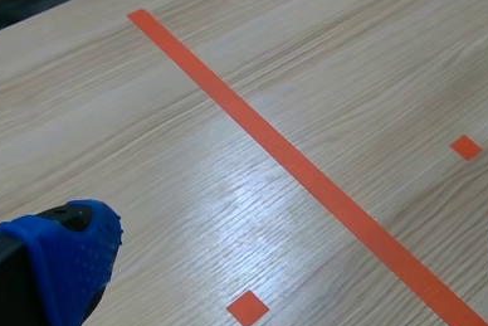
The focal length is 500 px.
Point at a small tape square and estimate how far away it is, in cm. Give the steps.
Pixel: (248, 310)
Endpoints: (237, 320), (258, 298)
Span in pixels = √((258 - 237)² + (320 - 298)²) = 30 px
Physical span ≈ 1.9 cm
Distance from the camera = focal length × physical span / span in pixels = 500 × 1.9 / 30 = 31.7 cm
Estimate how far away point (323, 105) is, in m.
0.42
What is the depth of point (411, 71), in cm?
44.1
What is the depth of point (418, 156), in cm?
38.4
